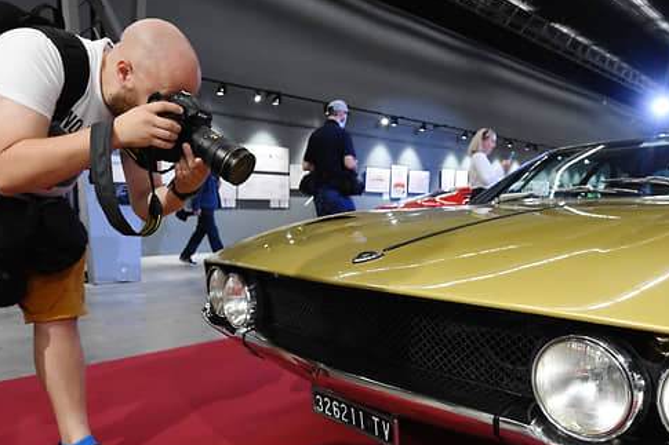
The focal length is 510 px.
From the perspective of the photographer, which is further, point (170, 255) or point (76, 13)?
point (170, 255)

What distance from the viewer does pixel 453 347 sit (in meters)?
0.97

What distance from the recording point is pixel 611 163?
2.07m

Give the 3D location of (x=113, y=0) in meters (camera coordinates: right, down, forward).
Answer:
(-2.81, -2.84, 7.13)

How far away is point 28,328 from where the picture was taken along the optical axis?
322cm

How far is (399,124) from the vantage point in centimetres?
1002

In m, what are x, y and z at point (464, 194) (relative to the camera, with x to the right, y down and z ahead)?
(1.12, -0.23, 4.34)

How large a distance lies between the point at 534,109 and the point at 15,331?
12.9 metres

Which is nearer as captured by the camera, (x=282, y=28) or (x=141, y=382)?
(x=141, y=382)

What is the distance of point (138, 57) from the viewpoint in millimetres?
1107

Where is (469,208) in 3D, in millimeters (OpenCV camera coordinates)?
(480, -46, 1782)

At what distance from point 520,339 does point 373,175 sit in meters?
8.75

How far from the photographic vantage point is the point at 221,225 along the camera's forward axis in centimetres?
808

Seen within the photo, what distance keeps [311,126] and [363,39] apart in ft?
6.57

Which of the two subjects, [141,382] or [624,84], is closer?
[141,382]

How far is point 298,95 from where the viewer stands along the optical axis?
8.59 metres

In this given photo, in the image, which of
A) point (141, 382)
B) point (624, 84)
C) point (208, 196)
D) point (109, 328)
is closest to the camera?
point (141, 382)

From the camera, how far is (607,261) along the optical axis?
0.91m

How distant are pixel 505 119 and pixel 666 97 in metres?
3.60

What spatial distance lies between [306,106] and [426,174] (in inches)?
125

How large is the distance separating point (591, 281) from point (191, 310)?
3.43 metres

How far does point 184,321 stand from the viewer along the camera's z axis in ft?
11.5

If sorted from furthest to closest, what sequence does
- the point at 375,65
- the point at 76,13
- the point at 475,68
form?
the point at 475,68 → the point at 375,65 → the point at 76,13
